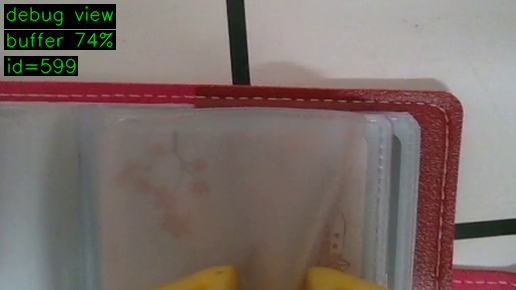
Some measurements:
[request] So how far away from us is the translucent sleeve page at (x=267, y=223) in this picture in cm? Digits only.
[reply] 9.1
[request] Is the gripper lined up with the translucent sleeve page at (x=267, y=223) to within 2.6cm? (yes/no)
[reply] yes
